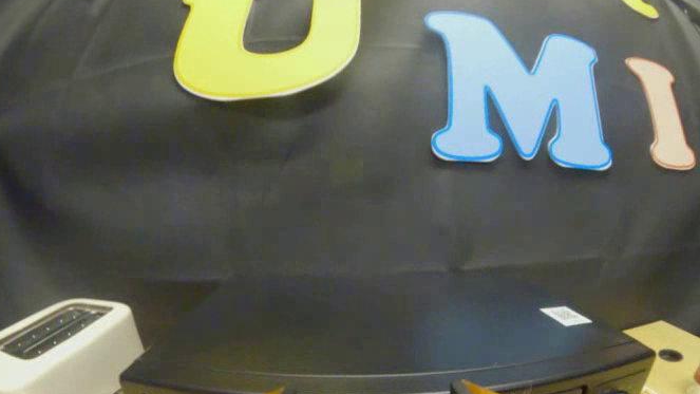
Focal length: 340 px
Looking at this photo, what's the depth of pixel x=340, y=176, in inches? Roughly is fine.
About 19in.
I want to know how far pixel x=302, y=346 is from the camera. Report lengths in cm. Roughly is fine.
About 20cm.
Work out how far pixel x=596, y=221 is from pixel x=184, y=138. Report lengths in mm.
About 695mm.
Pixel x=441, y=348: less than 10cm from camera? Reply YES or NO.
NO.
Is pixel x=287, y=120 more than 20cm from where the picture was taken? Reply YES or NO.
YES.
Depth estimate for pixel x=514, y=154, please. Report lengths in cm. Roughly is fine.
About 49cm.
